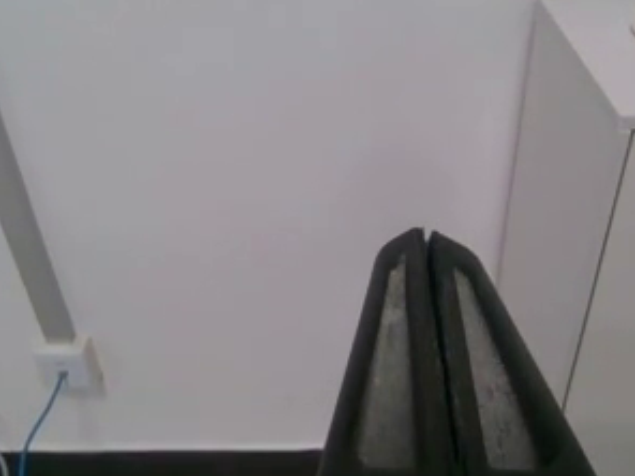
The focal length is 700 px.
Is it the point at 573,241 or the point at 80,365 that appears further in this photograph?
the point at 80,365

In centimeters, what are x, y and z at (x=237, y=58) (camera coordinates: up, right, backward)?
(20.2, -9.0, -82.2)

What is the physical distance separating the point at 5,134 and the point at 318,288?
446mm

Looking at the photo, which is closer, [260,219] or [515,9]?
[515,9]

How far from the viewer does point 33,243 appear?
3.180 feet

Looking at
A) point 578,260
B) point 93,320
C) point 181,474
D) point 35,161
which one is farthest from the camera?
point 181,474

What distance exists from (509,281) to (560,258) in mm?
225

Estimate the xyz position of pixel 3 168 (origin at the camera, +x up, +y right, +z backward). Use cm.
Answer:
(8.4, -38.5, -89.9)

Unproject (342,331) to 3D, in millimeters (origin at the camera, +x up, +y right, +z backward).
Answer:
(-142, 38, -1059)

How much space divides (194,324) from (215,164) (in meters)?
0.281

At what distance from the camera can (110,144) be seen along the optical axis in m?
0.891

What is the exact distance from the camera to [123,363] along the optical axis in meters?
1.112

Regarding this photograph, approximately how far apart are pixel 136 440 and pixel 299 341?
376 millimetres

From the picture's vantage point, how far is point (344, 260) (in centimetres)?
98.4

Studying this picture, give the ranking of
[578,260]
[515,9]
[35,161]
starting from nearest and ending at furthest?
[578,260], [515,9], [35,161]

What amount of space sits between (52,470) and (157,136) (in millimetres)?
718

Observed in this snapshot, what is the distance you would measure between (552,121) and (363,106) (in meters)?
0.237

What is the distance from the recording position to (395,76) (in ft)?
2.712

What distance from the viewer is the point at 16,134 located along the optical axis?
0.889 meters

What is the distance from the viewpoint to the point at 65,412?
118.5 centimetres

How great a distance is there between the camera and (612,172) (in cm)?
53.4

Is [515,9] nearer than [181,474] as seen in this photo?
Yes

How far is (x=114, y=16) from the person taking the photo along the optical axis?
0.801 meters
